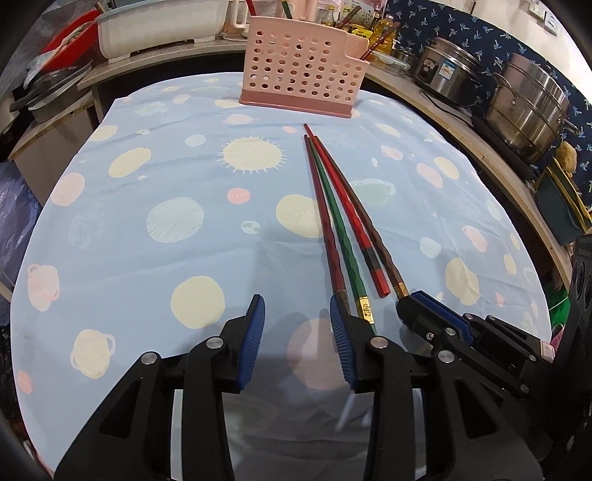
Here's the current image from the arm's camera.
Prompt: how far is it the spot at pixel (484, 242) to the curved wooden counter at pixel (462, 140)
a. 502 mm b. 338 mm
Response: b.

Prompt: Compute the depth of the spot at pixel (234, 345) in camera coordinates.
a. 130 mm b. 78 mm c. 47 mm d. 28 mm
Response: b.

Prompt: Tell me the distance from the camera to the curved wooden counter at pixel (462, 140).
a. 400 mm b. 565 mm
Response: a.

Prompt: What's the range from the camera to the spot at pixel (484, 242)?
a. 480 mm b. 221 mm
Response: b.

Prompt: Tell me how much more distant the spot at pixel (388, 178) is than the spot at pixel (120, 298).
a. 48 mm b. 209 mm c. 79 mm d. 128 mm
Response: d.

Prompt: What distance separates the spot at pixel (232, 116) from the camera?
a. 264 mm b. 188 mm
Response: a.

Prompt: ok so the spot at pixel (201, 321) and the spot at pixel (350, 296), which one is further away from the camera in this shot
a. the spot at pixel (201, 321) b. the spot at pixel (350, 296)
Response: b.

